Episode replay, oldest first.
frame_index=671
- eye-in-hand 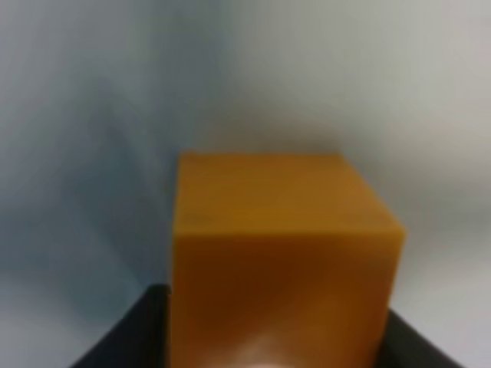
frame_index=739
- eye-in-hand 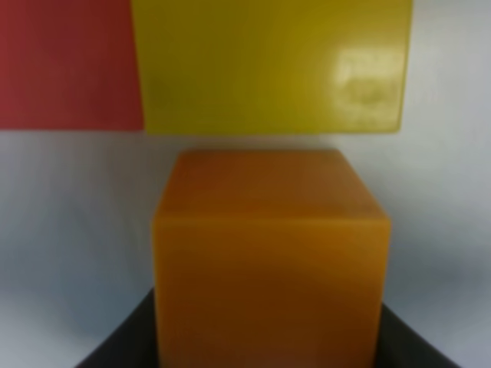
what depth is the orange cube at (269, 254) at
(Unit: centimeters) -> 7.9
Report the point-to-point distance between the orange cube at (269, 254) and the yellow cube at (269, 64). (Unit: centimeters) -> 3.1
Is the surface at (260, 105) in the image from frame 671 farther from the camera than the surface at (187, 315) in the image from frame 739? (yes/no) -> yes
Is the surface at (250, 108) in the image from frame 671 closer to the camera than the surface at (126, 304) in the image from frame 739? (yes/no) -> yes
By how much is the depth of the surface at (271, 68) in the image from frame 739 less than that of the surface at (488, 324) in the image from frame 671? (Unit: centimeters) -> 7.5
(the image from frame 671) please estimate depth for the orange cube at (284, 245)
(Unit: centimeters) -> 8.1
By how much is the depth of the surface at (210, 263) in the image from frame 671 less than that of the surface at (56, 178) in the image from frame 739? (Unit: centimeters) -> 3.8
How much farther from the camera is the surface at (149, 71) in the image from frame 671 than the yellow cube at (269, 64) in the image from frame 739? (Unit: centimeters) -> 3.5
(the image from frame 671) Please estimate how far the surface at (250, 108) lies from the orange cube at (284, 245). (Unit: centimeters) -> 4.3
